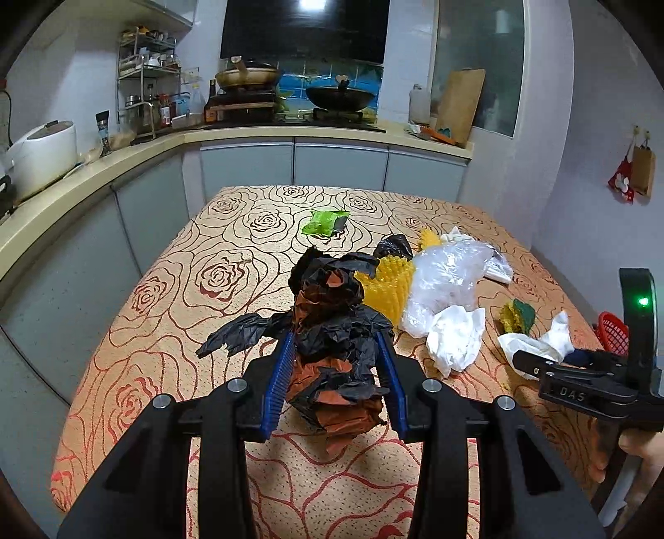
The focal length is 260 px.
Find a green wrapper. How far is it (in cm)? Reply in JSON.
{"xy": [326, 221], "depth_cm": 36.3}
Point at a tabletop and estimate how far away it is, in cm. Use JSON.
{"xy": [174, 290], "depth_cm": 25.3}
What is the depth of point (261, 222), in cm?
39.6
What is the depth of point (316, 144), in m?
0.85
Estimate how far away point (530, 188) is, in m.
0.73
